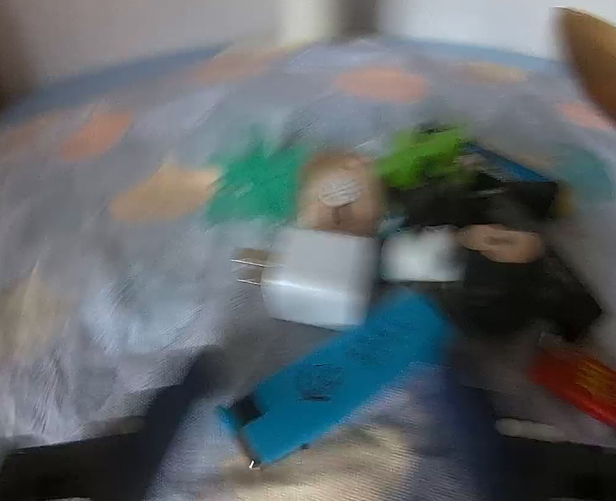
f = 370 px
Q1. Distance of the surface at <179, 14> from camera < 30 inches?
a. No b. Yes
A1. b

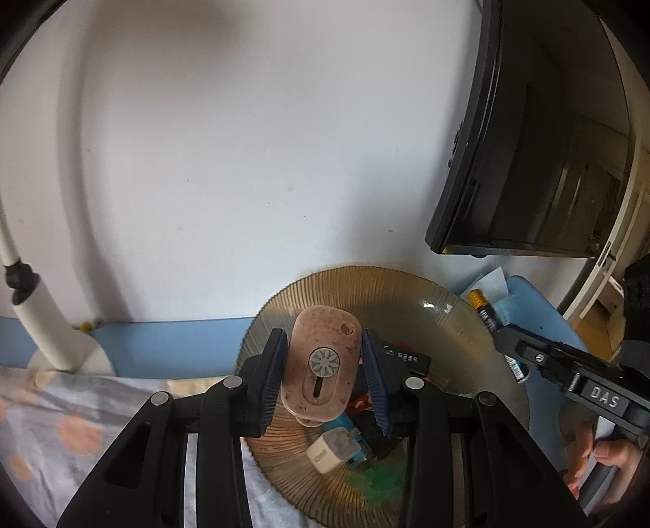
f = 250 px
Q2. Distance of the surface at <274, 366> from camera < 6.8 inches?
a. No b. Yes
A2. b

